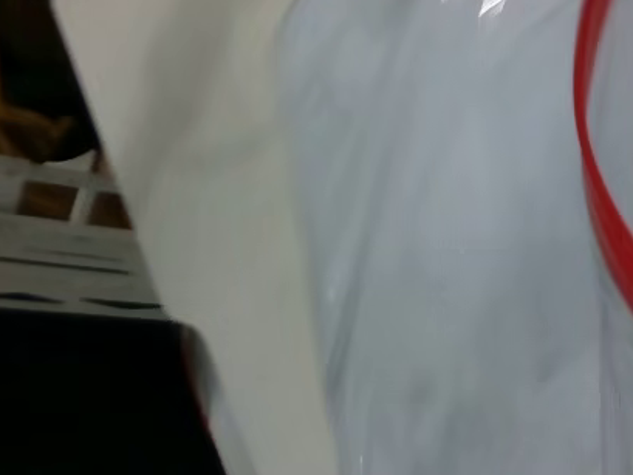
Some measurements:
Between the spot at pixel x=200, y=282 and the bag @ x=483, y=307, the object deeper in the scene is the spot at pixel x=200, y=282.
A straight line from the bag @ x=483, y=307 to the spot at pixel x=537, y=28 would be 8 cm long.
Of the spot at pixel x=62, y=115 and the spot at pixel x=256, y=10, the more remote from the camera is the spot at pixel x=62, y=115.
